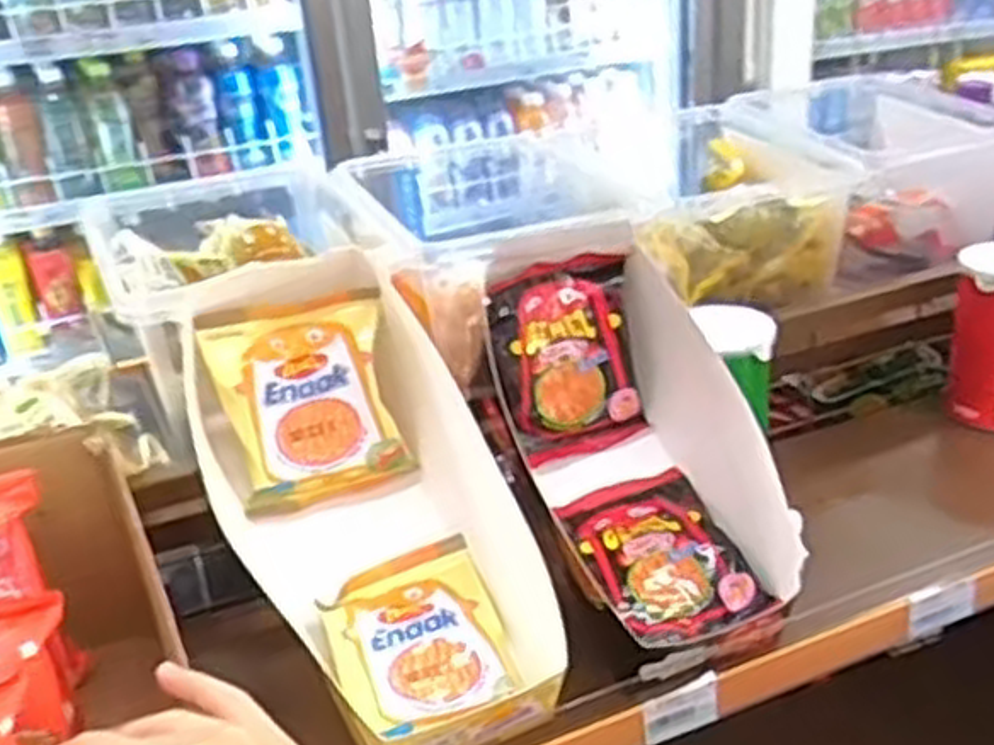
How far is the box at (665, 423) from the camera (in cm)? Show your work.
Edge pixels: (549, 261), (735, 636)
True size ≈ 21.7 cm
Apparent size = sqrt((735 - 549)^2 + (636 - 261)^2) = 419 px
Focal length ≈ 1150 px
Depth = focal length * true size / apparent size = 1150 * 21.7 / 419 = 59.6 cm
